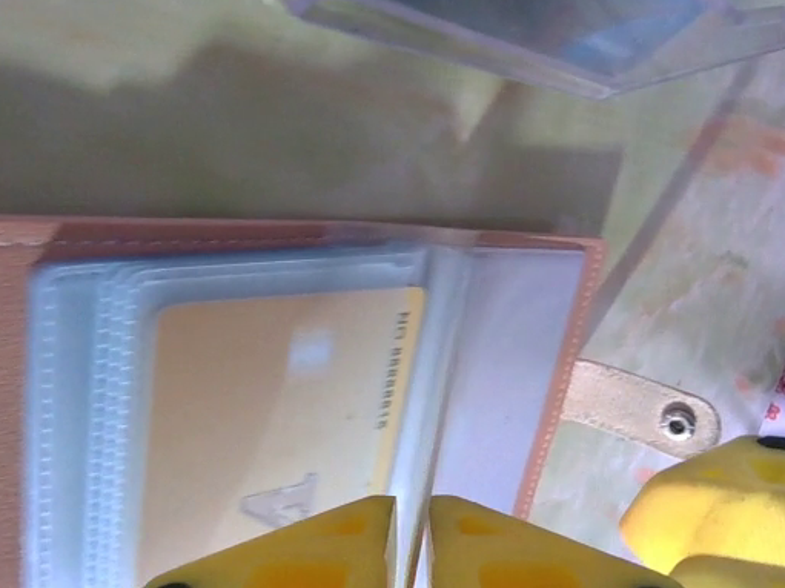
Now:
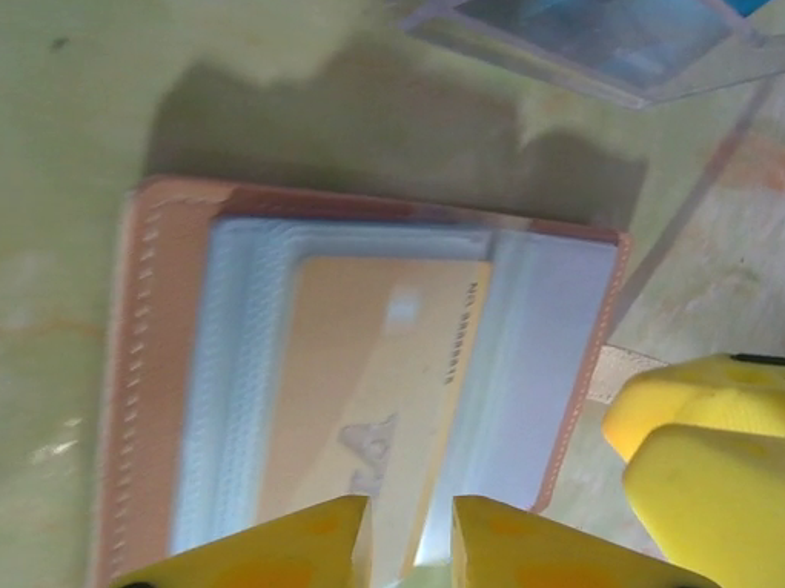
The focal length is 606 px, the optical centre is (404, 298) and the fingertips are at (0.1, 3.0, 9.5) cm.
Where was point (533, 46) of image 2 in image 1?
[467, 30]
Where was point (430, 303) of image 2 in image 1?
[348, 342]
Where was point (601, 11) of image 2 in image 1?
out of view
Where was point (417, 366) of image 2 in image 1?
[336, 415]
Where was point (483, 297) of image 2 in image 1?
[417, 327]
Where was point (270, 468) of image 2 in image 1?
[146, 559]
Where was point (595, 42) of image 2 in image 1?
[544, 23]
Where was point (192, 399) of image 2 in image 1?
[30, 490]
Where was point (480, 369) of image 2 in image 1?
[421, 406]
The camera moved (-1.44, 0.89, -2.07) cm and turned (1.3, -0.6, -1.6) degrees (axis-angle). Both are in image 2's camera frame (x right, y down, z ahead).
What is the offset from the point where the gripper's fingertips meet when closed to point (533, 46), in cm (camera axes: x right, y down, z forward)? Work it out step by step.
Same point in image 1: (467, 30)
Lens distortion: small
With the camera's turn undone = (467, 30) rotated by (-1.3, 0.6, 1.6) degrees = (480, 48)
Parallax in x = 480 - 533 = -53 px
Pixels from centre = 480 - 404 = 76 px
Depth = (focal length × move right - pixels from centre × move ahead) / parallax = (606 × (-1.44) - 76 × (-2.07)) / (-53) = (-872.64 - (-157.32)) / (-53) = -715.32 / (-53) = 13.5 cm
Right of the camera = (x - centre x) × depth / focal length = (533 - 404) × 13.5 / 606 = 2.9 cm
Down from the camera = (y - centre y) × depth / focal length = (46 - 298) × 13.5 / 606 = -5.6 cm
Offset = (right, down, depth) - fingertips = (2.9, -5.6, 13.5) - (0.1, 3.0, 9.5) = (2.8, -8.6, 4.0) cm
Between the fingers? no
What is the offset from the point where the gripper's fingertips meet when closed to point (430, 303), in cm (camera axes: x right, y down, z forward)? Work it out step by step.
Same point in image 1: (348, 342)
Lens distortion: small
With the camera's turn undone = (348, 342) rotated by (-1.3, 0.6, 1.6) degrees = (353, 354)
Parallax in x = 353 - 430 = -77 px
Pixels from centre = 353 - 404 = -51 px
Depth = (focal length × move right - pixels from centre × move ahead) / parallax = (606 × (-1.44) - (-51) × (-2.07)) / (-77) = (-872.64 - 105.57) / (-77) = -978.21 / (-77) = 12.7 cm
Right of the camera = (x - centre x) × depth / focal length = (430 - 404) × 12.7 / 606 = 0.5 cm
Down from the camera = (y - centre y) × depth / focal length = (303 - 298) × 12.7 / 606 = 0.1 cm
Offset = (right, down, depth) - fingertips = (0.5, 0.1, 12.7) - (0.1, 3.0, 9.5) = (0.4, -2.9, 3.2) cm
Between the fingers? no
